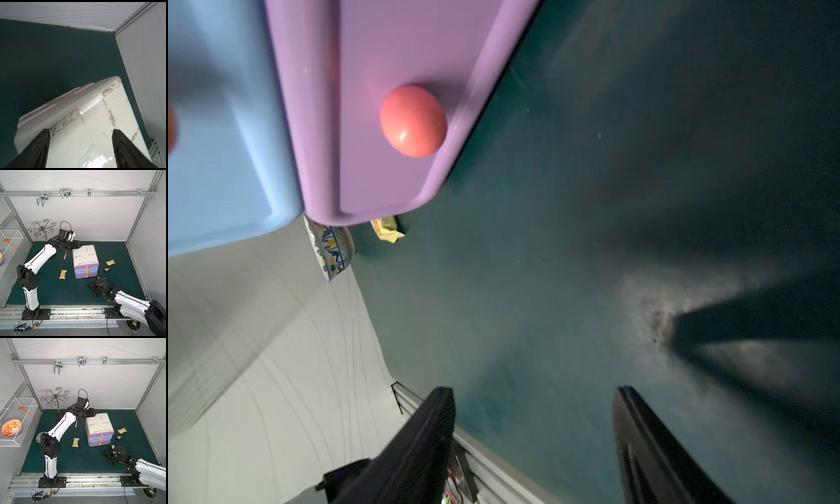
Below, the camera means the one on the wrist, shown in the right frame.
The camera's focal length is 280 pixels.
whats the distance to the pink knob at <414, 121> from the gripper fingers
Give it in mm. About 102 mm
